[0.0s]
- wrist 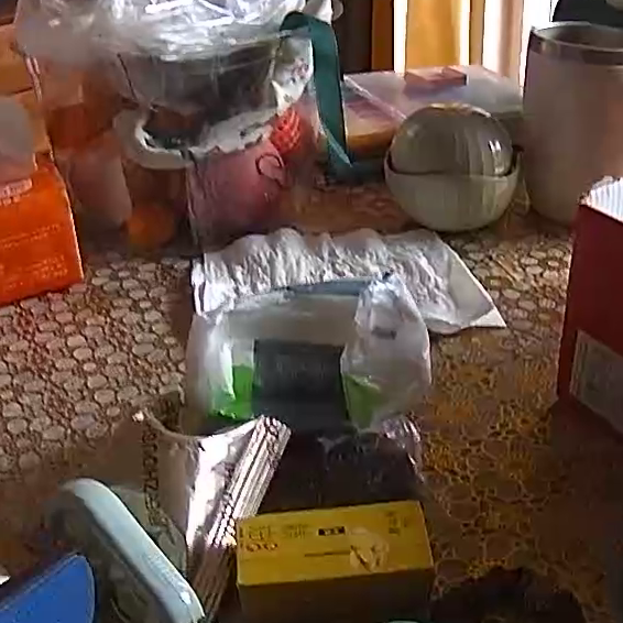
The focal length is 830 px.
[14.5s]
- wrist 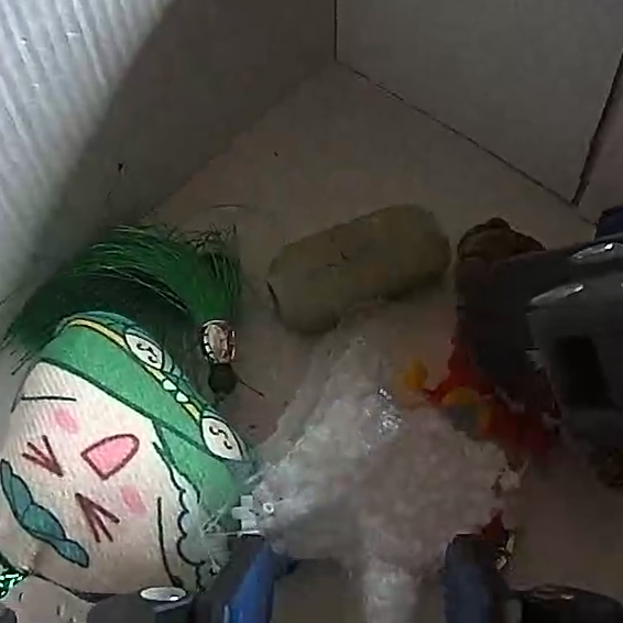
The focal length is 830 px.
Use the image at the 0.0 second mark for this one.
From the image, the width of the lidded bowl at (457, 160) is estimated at 9 cm.
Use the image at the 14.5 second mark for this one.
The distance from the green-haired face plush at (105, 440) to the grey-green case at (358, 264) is 9 cm.
